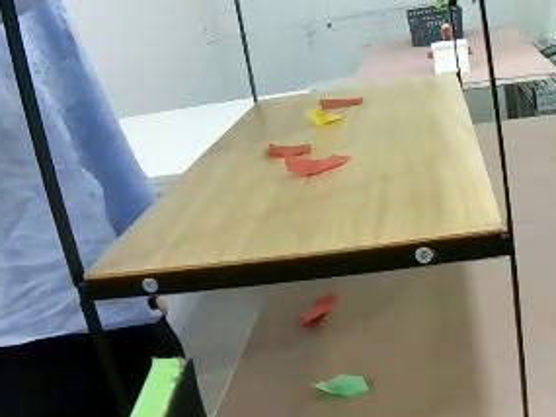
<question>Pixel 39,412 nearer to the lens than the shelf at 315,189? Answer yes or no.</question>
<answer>no</answer>
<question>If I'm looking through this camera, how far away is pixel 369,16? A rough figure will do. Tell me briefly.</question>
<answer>3506 millimetres, roughly.</answer>
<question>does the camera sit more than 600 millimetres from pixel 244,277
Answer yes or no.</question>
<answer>no</answer>
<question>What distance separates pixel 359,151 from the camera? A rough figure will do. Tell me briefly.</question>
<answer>Approximately 451 millimetres.</answer>
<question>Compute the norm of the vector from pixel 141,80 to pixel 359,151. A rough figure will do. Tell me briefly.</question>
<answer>Looks like 2324 millimetres.</answer>
